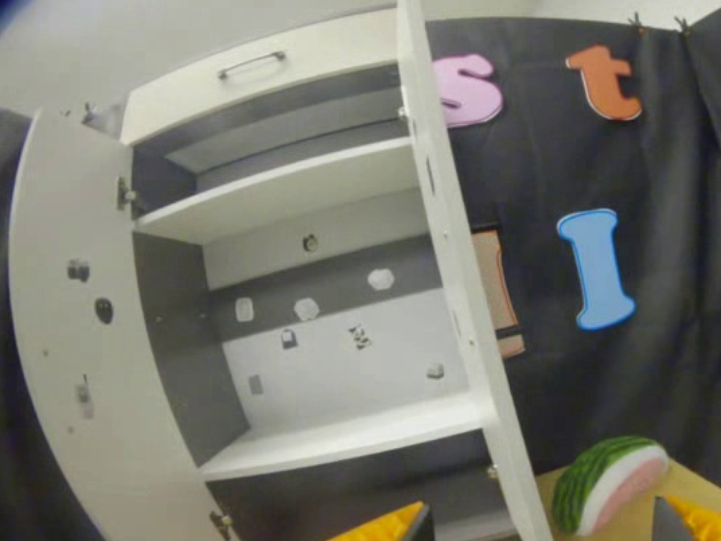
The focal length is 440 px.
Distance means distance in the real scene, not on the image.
[request] how far the point at column 382, row 376 from the point at column 542, row 112
[reply] 31.2 in.
[request] how far the point at column 316, row 471 from the point at column 661, row 423
[reply] 34.3 in.
[request] how far the point at column 700, row 236 from the point at column 315, row 421
[reply] 41.7 in.
[request] What distance separates the point at column 542, row 112 from the camera?
[reply] 36.9 in.
